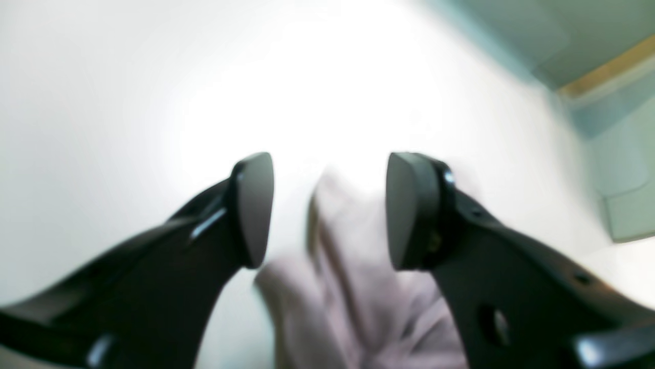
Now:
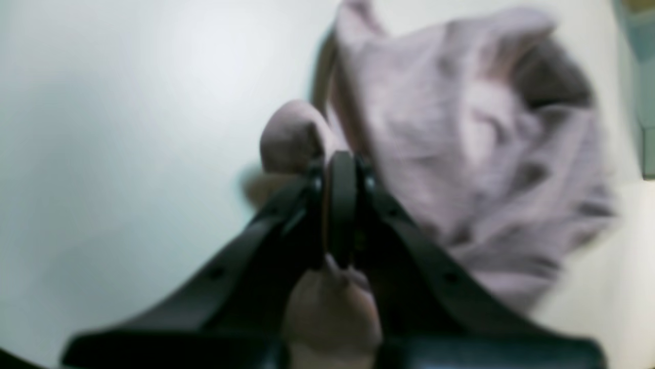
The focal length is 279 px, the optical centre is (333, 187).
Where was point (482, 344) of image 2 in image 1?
on the gripper
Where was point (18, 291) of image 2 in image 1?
out of view
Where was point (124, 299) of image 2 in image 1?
out of view
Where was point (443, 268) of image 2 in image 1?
on the gripper
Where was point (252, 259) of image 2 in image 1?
on the gripper
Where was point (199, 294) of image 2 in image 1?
on the gripper
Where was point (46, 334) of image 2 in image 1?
out of view
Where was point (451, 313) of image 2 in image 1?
on the gripper
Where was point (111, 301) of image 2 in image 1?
out of view
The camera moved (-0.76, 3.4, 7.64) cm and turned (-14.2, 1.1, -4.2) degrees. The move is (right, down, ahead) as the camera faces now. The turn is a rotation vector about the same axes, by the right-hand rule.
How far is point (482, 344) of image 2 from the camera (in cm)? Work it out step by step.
Same point in image 1: it moves with the camera, so can't triangulate
Estimated depth: about 3.9 cm
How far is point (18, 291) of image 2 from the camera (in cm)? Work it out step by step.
Same point in image 1: out of view, so can't triangulate
Estimated depth: about 10.2 cm
